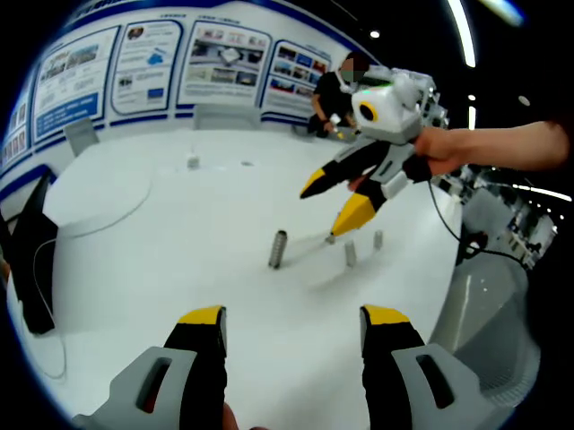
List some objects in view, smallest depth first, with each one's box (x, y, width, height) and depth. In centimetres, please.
1. metal spring: [268, 230, 20, 40], 22.4 cm
2. metal spring: [344, 241, 13, 27], 29.1 cm
3. metal spring: [374, 230, 9, 21], 36.0 cm
4. white chair: [194, 104, 67, 26], 87.2 cm
5. blue white poster board: [261, 40, 70, 78], 194.9 cm

